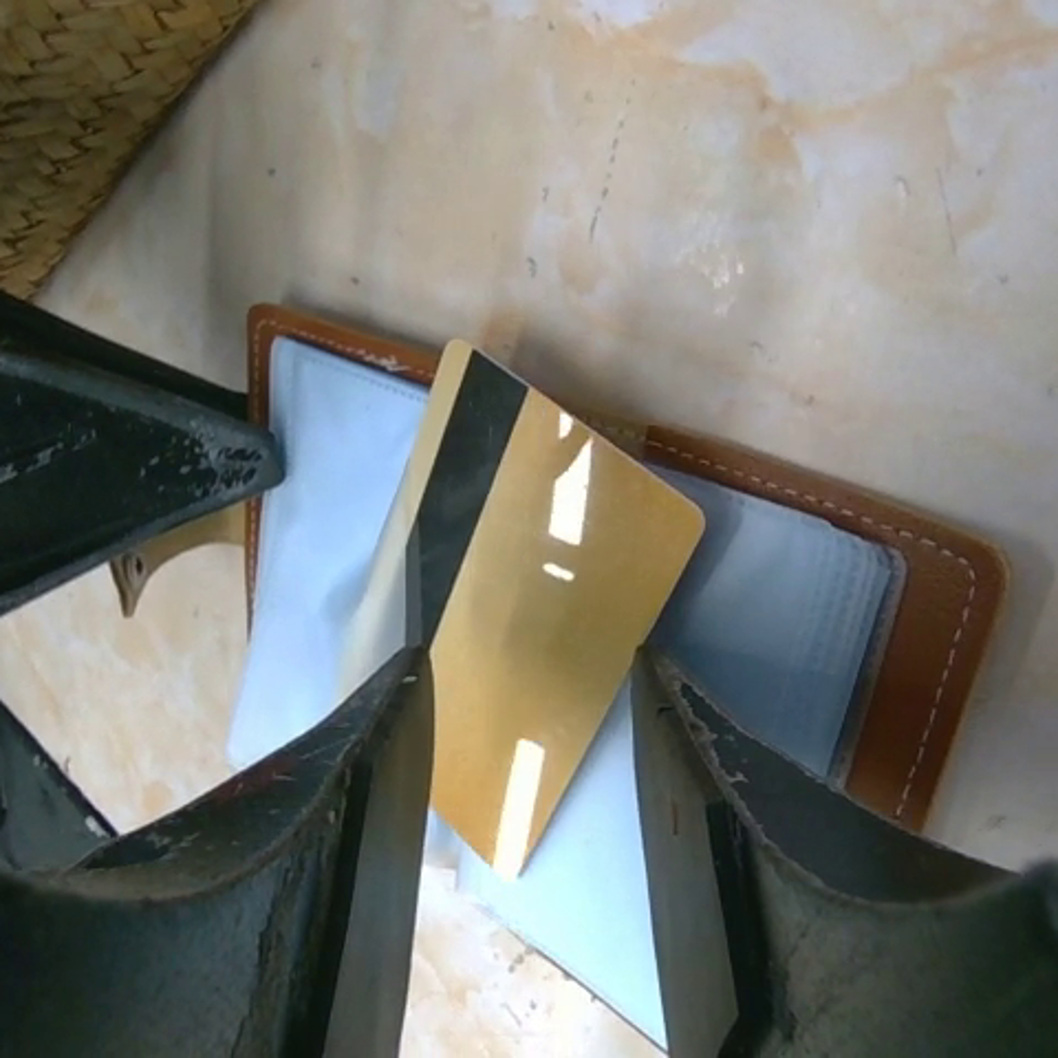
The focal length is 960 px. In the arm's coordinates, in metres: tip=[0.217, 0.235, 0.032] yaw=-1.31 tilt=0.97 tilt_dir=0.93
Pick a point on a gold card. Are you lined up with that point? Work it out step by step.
Gold card: at (536, 541)
Going straight down, the gripper lands at: (568, 656)
Error right in the image ≈ -0.004 m
Error up in the image ≈ 0.019 m
Image right, in the arm's axes = (cos(yaw), sin(yaw)) = (cos(-1.31), sin(-1.31)) = (0.258, -0.966)
Image up, in the arm's axes = (-sin(yaw), cos(yaw)) = (0.966, 0.258)
Move = error right * image right + error up * image up = -0.004 * (0.258, -0.966) + 0.019 * (0.966, 0.258) = (0.017, 0.009) m
New position = tip + move = (0.217, 0.235) + (0.017, 0.009) = (0.234, 0.244) m
Distance to move = sqrt(0.017^2 + 0.009^2) = 0.019 m
Lined up (within 0.02 m)? 0.019 < 0.02, so yes
